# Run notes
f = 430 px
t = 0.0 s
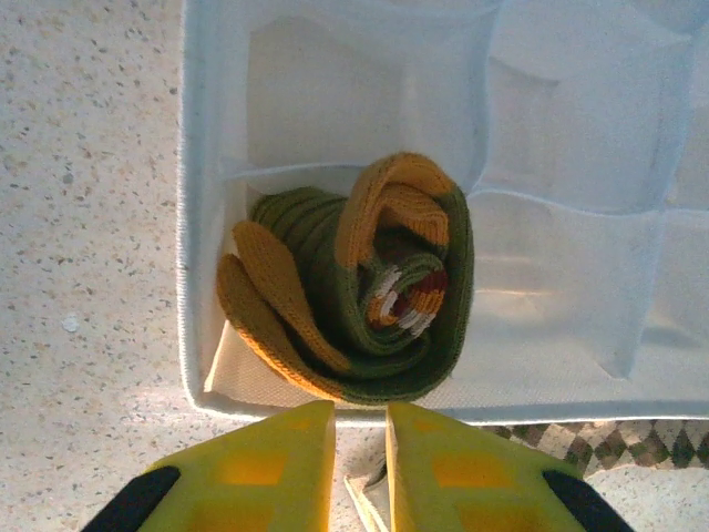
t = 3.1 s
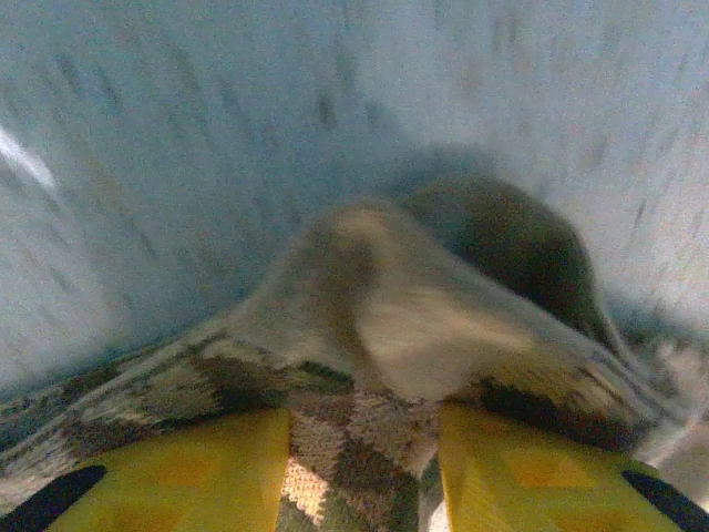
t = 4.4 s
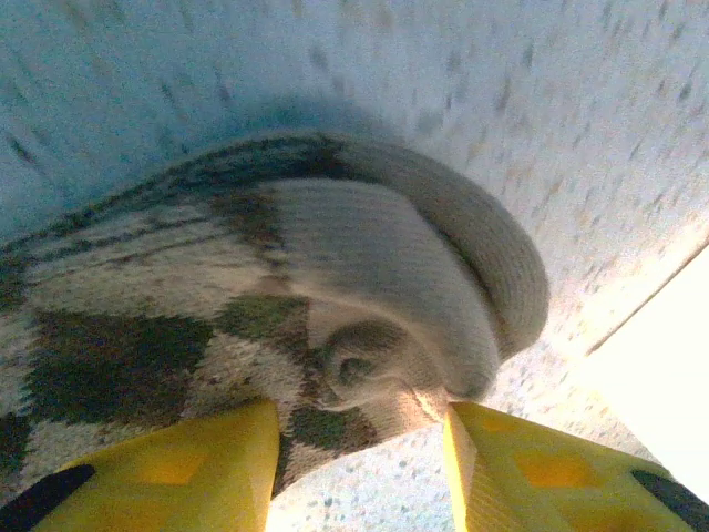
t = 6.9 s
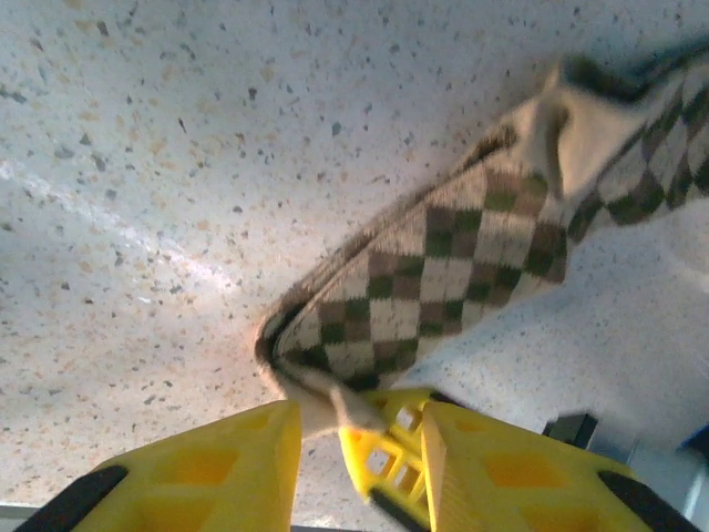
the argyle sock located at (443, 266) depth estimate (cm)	18
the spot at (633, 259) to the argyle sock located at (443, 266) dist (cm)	15
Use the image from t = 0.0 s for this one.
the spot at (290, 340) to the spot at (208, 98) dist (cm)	7
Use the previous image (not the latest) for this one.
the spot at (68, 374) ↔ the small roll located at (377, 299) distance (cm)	5
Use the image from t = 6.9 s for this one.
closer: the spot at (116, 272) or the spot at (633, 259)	spot at (116, 272)
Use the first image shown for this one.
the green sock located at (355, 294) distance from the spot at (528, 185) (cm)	16
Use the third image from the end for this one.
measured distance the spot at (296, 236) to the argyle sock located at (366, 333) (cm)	2
